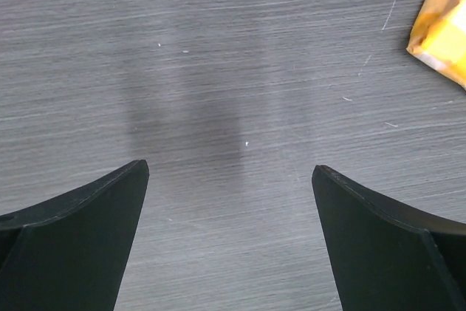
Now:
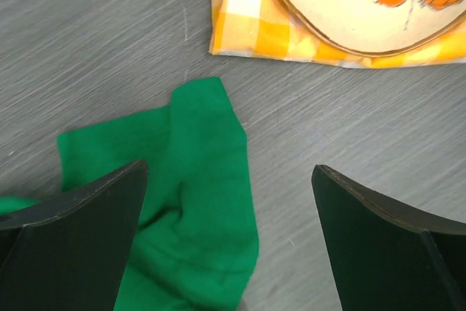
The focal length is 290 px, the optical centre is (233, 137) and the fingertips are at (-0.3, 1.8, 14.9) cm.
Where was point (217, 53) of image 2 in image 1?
[415, 53]
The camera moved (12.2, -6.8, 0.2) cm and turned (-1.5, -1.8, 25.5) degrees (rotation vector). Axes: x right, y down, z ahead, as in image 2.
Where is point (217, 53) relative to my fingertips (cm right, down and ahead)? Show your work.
Same point in image 1: (415, 53)
Lens distortion: small
Corrected for the turn = (415, 53) rotated by (1.5, 1.8, -25.5) degrees = (372, -31)
Shift in x = 372 - 217 = 155 px
Pixels from centre = 372 - 233 = 139 px
Depth = (focal length * move right - pixels from centre * move ahead) / shift = (290 * 12.2 - 139 * 0.2) / 155 = (3538 - 27.8) / 155 = 3510.2 / 155 = 22.6 cm
Right of the camera = (x - centre x) * depth / focal length = (217 - 233) * 22.6 / 290 = -1.2 cm
Down from the camera = (y - centre y) * depth / focal length = (53 - 137) * 22.6 / 290 = -6.5 cm
From the fingertips = (right, down, depth) - fingertips = (-1.2, -6.5, 22.6) - (-0.3, 1.8, 14.9) = (-0.9, -8.3, 7.7) cm
If I closed now, would that point be between the fingertips? no
